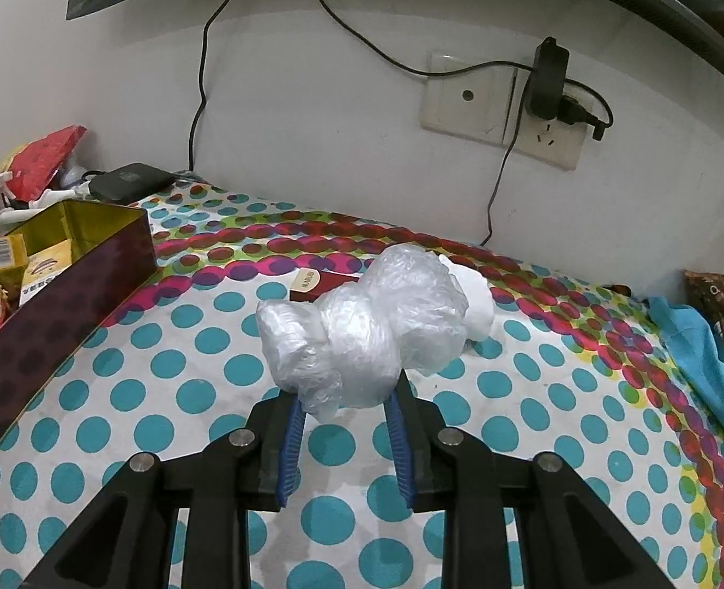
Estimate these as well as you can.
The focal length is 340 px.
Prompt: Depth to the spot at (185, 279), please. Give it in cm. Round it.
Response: 25 centimeters.

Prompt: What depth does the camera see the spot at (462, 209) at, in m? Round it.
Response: 0.35 meters.

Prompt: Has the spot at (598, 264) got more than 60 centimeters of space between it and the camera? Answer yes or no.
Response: No.

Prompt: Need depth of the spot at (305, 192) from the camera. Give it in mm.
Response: 390 millimeters.

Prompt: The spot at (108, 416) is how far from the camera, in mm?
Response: 142 millimeters.

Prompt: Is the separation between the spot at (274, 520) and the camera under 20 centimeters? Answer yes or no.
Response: Yes.

